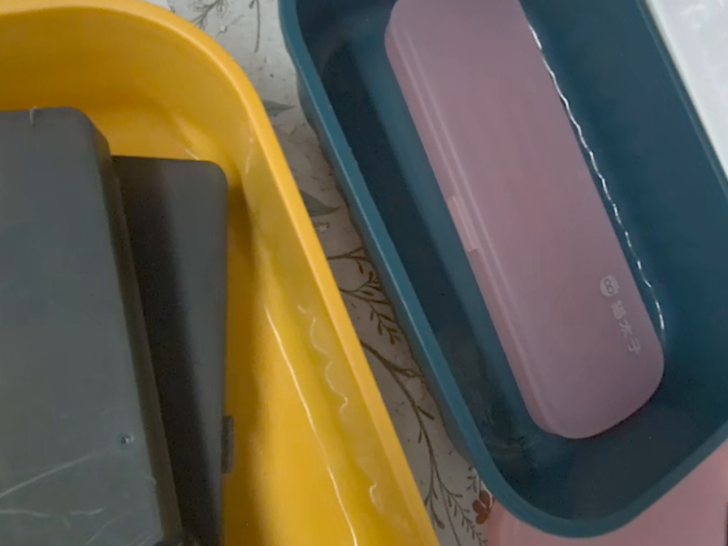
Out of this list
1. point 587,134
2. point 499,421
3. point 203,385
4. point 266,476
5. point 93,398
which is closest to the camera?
point 93,398

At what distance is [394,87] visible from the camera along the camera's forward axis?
270 millimetres

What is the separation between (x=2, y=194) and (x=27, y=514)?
85mm

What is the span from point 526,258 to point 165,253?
0.490 ft

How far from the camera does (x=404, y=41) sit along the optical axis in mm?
255

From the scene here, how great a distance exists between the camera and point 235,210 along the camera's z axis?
23.8cm

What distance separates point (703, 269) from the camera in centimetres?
24.5

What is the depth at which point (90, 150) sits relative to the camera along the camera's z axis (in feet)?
0.612

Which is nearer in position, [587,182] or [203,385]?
[203,385]

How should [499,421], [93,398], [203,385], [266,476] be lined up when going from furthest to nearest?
[499,421] → [266,476] → [203,385] → [93,398]

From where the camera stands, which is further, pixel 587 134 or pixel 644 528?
pixel 587 134

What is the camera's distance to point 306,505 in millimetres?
232

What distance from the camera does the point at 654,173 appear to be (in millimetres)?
253

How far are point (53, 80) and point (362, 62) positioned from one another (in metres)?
0.126

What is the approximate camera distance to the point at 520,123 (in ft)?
0.848

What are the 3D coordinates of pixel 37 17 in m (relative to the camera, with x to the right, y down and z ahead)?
(-0.096, -0.073, 0.185)

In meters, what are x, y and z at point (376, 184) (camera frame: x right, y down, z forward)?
(0.008, -0.039, 0.260)

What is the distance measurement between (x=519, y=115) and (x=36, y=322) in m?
0.207

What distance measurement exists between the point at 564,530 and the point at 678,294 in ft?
0.458

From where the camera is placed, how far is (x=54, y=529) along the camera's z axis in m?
0.170

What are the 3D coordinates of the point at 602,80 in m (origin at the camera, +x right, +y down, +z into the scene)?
(0.124, -0.094, 0.262)

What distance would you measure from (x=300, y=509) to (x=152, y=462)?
7.6 centimetres

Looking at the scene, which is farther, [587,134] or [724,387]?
[587,134]
